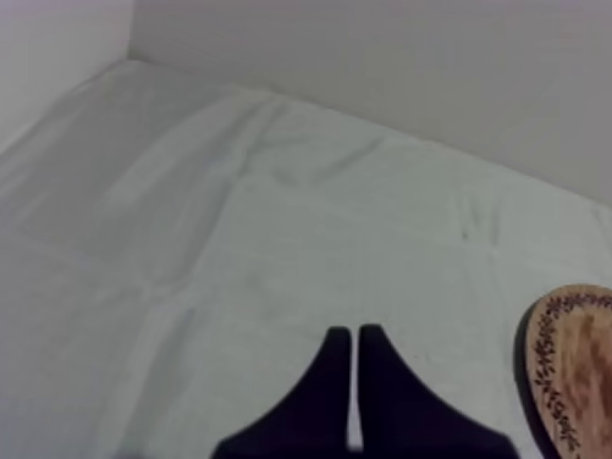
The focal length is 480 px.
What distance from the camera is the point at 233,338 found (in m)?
0.330

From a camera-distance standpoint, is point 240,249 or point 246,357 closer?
point 246,357

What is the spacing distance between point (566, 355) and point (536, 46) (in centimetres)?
42.1

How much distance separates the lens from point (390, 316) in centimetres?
38.0

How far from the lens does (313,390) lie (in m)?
0.087

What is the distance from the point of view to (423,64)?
609 millimetres

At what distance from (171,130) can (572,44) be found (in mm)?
537

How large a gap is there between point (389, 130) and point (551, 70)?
0.252 meters

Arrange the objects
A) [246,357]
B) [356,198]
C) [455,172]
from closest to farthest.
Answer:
1. [246,357]
2. [356,198]
3. [455,172]

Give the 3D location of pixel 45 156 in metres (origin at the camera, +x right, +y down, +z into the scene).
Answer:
(-0.280, -0.077, 0.446)

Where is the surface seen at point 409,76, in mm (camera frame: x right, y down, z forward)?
(142, -213, 621)

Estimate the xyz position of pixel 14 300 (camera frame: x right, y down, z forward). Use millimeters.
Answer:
(-225, 54, 309)

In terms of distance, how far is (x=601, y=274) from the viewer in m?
0.498

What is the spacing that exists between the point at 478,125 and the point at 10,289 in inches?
24.05

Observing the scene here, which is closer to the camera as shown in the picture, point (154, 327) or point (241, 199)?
point (154, 327)

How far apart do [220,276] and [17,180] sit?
0.794ft

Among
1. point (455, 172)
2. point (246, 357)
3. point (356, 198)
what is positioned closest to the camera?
point (246, 357)

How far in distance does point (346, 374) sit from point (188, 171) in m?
0.411

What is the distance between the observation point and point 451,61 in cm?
59.7

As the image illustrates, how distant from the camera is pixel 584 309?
0.418 metres

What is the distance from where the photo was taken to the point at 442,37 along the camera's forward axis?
1.906 ft

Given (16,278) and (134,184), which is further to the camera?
(134,184)

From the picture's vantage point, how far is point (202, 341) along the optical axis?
0.322 m
